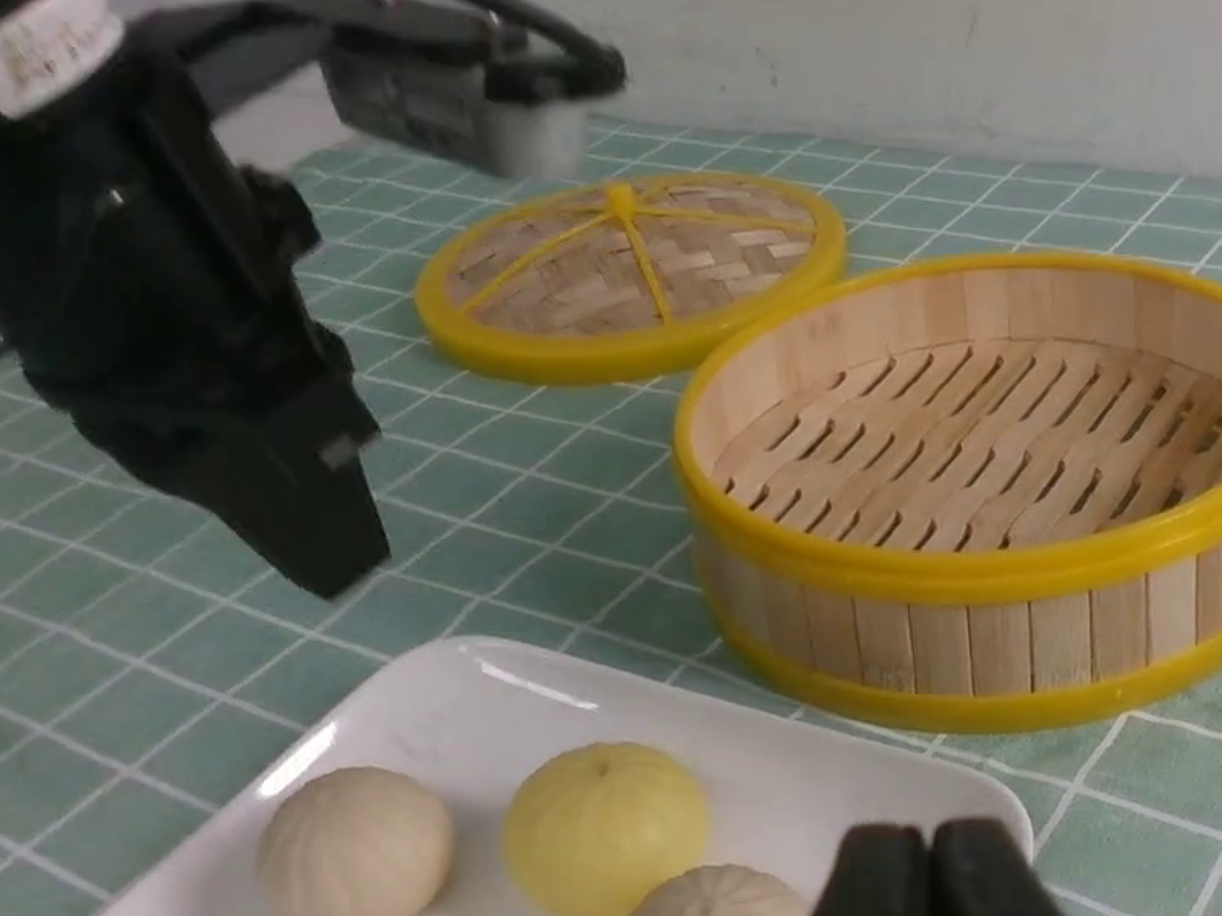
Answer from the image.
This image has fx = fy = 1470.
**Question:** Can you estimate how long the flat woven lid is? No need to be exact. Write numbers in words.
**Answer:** One hundred ninety-eight millimetres

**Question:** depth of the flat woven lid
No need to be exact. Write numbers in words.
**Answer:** Six hundred sixty-four millimetres

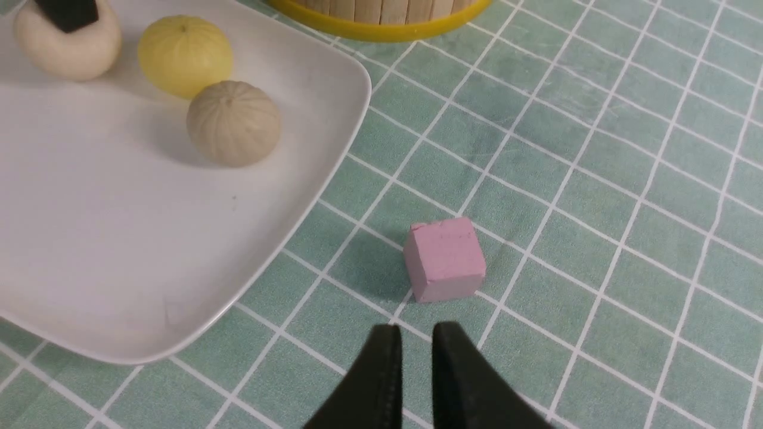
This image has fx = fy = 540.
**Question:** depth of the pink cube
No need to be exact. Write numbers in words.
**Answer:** Two hundred fifty-nine millimetres

